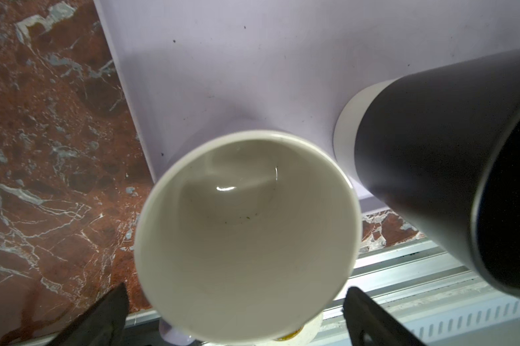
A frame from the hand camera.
<question>Let me know the depth of the white mug at (234,203). I need it in centimeters. Digits only.</question>
<answer>16.9</answer>
<question>How wide is the white mug at (234,203), so I know how far to open the claw? I need it in centimeters. Digits only.</question>
<answer>8.5</answer>
